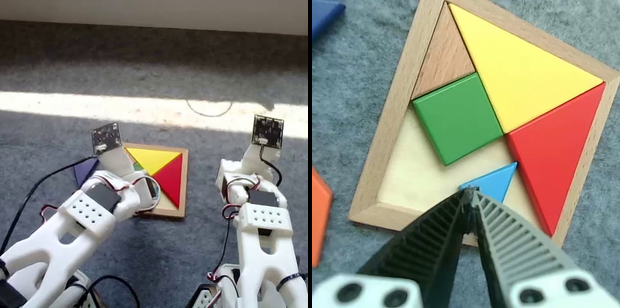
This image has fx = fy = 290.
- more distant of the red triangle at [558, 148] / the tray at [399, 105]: the red triangle
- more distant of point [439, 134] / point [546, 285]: point [439, 134]
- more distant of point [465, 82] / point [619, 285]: point [619, 285]
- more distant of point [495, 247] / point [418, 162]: point [418, 162]
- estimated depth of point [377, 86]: 6 inches
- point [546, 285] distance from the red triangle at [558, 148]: 4 inches
